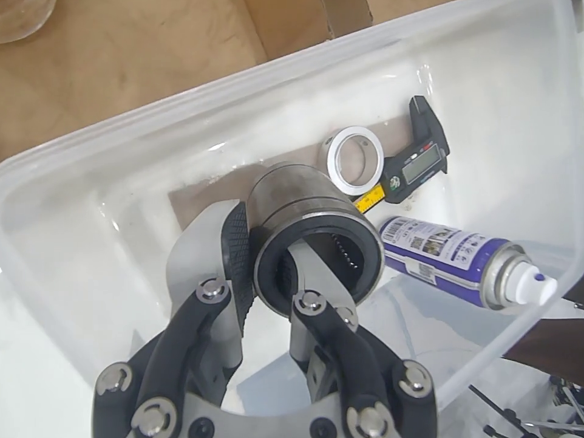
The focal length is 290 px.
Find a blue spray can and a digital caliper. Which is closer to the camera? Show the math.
Blue spray can: at (455, 257), depth ≈ 17.5 cm
Digital caliper: at (417, 160), depth ≈ 22.8 cm
Depths: 17.5 < 22.8
Closer to the camera: blue spray can
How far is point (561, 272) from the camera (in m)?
0.198
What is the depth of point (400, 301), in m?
0.243
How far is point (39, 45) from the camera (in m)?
0.149
